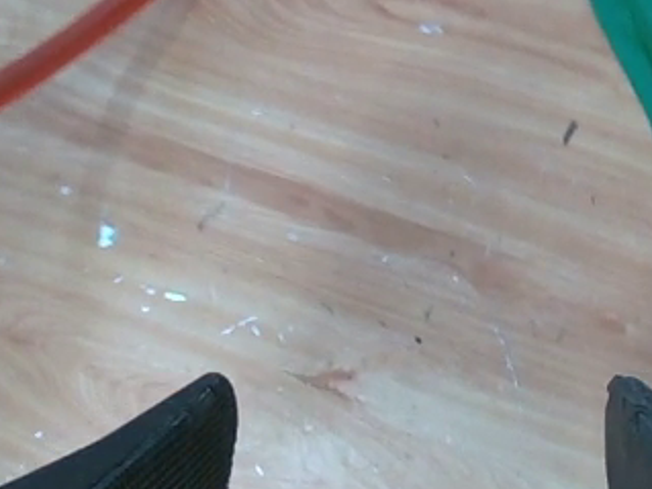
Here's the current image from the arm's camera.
- Depth-wise, how much farther is pixel <146, 185> than pixel <164, 461>?
- 0.271 m.
- how far is pixel <92, 140> from pixel <481, 115> in real life
- 0.168 m.
- Checking: how far is pixel <170, 221> from my camera right now?
- 0.379 m.
- Depth of pixel <626, 101> from the viewer?
- 0.337 m.
- Report the point-to-point distance between pixel <164, 461> and pixel <170, 221>.
- 0.270 m.
